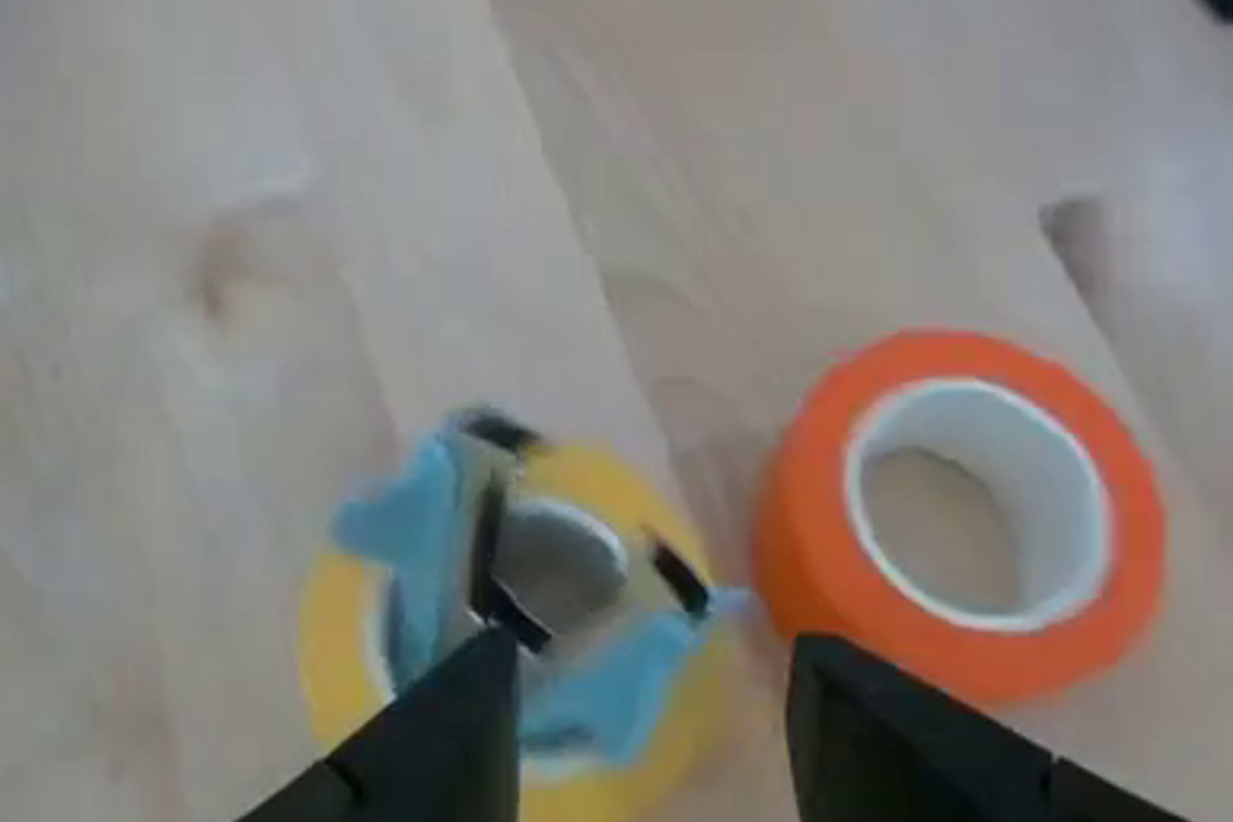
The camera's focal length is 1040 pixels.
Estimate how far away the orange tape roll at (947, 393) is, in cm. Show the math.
Real size ≈ 6.1 cm
Edges: (782, 447), (1160, 584)
Size in the image = √((1160 − 782)² + (584 − 447)²) = 402 px
Depth = focal length × real size ÷ size in the image = 1040 × 6.1 ÷ 402 = 15.8 cm
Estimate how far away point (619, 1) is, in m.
0.233
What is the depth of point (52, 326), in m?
0.191
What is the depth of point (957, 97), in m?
0.228
